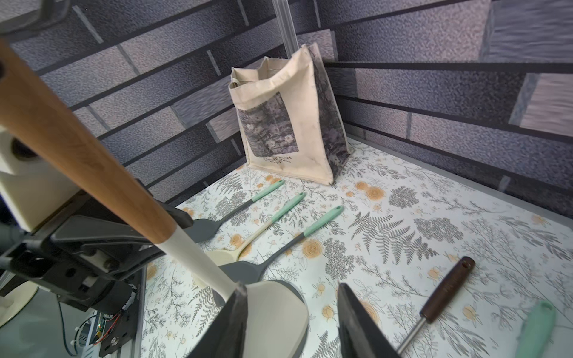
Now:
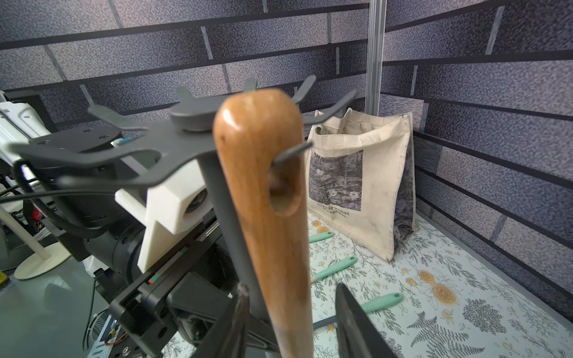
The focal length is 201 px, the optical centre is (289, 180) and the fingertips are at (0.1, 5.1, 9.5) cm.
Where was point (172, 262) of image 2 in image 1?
[57, 216]
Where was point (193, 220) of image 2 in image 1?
[35, 163]
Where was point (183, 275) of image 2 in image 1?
[65, 219]
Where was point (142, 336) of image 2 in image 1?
[42, 277]
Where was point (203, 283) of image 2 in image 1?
[86, 219]
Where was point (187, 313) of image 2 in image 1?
[77, 244]
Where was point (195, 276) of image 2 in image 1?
[78, 217]
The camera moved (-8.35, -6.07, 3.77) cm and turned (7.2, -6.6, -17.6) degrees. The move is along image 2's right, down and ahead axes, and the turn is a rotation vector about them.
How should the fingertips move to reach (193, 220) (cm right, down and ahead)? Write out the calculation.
In image 1: (35, 163)
Lens distortion: small
With the camera's turn undone = (35, 163) rotated by (-7.2, 6.6, 17.6) degrees = (103, 126)
Parallax in y = 126 - 220 = -94 px
Pixels from centre = 126 - 180 = -54 px
Depth = (focal length × move down - pixels from centre × move ahead) / parallax = (201 × (-6.07) - (-54) × 3.77) / (-94) = (-1220.07 - (-203.58)) / (-94) = -1016.49 / (-94) = 10.8 cm
Right of the camera ≈ -5.2 cm
Down from the camera ≈ 2.0 cm
Offset = (right, down, depth) - fingertips = (-5.2, 2.0, 10.8) - (0.1, 5.1, 9.5) = (-5.3, -3.1, 1.3) cm
Is that point where the fingertips would close? no
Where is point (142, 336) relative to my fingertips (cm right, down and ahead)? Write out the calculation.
In image 1: (42, 277)
Lens distortion: small
With the camera's turn undone = (42, 277) rotated by (-7.2, 6.6, 17.6) degrees = (66, 223)
Parallax in y = 223 - 336 = -113 px
Pixels from centre = 223 - 180 = 43 px
Depth = (focal length × move down - pixels from centre × move ahead) / parallax = (201 × (-6.07) - 43 × 3.77) / (-113) = (-1220.07 - 162.11) / (-113) = -1382.18 / (-113) = 12.2 cm
Right of the camera ≈ -9.0 cm
Down from the camera ≈ 8.9 cm
Offset = (right, down, depth) - fingertips = (-9.0, 8.9, 12.2) - (0.1, 5.1, 9.5) = (-9.1, 3.8, 2.7) cm
Is that point where the fingertips would close? no
